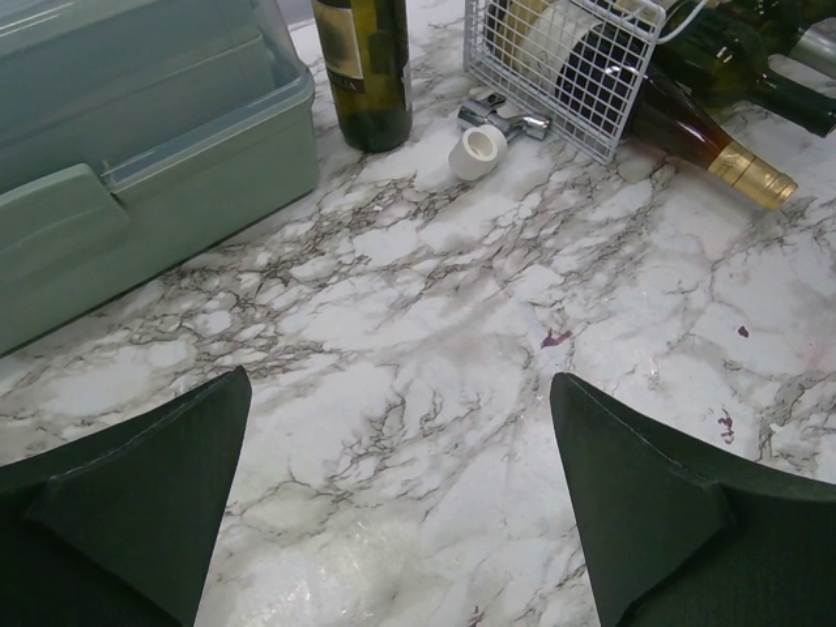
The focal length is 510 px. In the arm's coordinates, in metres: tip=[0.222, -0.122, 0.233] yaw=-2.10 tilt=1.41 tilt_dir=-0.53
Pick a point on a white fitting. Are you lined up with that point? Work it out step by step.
White fitting: pixel (480, 149)
Where the gripper would land if lowered vertically: (425, 519)
Offset right in the picture: about 0.052 m
Offset up in the picture: about 0.301 m
Picture right, in the arm's axes = (cos(yaw), sin(yaw)) = (cos(-2.10), sin(-2.10)) = (-0.505, -0.863)
Picture up, in the arm's axes = (-sin(yaw), cos(yaw)) = (0.863, -0.505)
Move = offset right * picture right + offset up * picture up = 0.052 * (-0.505, -0.863) + 0.301 * (0.863, -0.505) = (0.234, -0.197) m
Target = tip + move = (0.222, -0.122) + (0.234, -0.197) = (0.456, -0.319) m
Distance to move = sqrt(0.234^2 + (-0.197)^2) = 0.306 m
Lined up (within 0.02 m)? 0.306 >= 0.02, so no
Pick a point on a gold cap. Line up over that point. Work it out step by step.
Gold cap: pixel (747, 173)
Where the gripper would land if lowered vertically: (425, 519)
Offset right in the picture: about 0.270 m
Offset up in the picture: about 0.256 m
Picture right, in the arm's axes = (cos(yaw), sin(yaw)) = (cos(-2.10), sin(-2.10)) = (-0.505, -0.863)
Picture up, in the arm's axes = (-sin(yaw), cos(yaw)) = (0.863, -0.505)
Move = offset right * picture right + offset up * picture up = 0.270 * (-0.505, -0.863) + 0.256 * (0.863, -0.505) = (0.085, -0.362) m
Target = tip + move = (0.222, -0.122) + (0.085, -0.362) = (0.307, -0.484) m
Distance to move = sqrt(0.085^2 + (-0.362)^2) = 0.372 m
Lined up to begin with (within 0.02 m)? 0.372 >= 0.02, so no
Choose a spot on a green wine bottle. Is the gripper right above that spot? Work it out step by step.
Green wine bottle: pixel (361, 32)
Where the gripper would land if lowered vertically: (425, 519)
Offset right in the picture: about -0.042 m
Offset up in the picture: about 0.333 m
Picture right, in the arm's axes = (cos(yaw), sin(yaw)) = (cos(-2.10), sin(-2.10)) = (-0.505, -0.863)
Picture up, in the arm's axes = (-sin(yaw), cos(yaw)) = (0.863, -0.505)
Move = offset right * picture right + offset up * picture up = -0.042 * (-0.505, -0.863) + 0.333 * (0.863, -0.505) = (0.309, -0.132) m
Target = tip + move = (0.222, -0.122) + (0.309, -0.132) = (0.531, -0.254) m
Distance to move = sqrt(0.309^2 + (-0.132)^2) = 0.336 m
Lined up (within 0.02 m)? 0.336 >= 0.02, so no
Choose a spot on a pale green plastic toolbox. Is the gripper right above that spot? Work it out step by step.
Pale green plastic toolbox: pixel (158, 127)
Where the gripper would land if lowered vertically: (425, 519)
Offset right in the picture: about -0.176 m
Offset up in the picture: about 0.232 m
Picture right, in the arm's axes = (cos(yaw), sin(yaw)) = (cos(-2.10), sin(-2.10)) = (-0.505, -0.863)
Picture up, in the arm's axes = (-sin(yaw), cos(yaw)) = (0.863, -0.505)
Move = offset right * picture right + offset up * picture up = -0.176 * (-0.505, -0.863) + 0.232 * (0.863, -0.505) = (0.289, 0.035) m
Target = tip + move = (0.222, -0.122) + (0.289, 0.035) = (0.511, -0.087) m
Distance to move = sqrt(0.289^2 + 0.035^2) = 0.291 m
Lined up (within 0.02 m)? 0.291 >= 0.02, so no
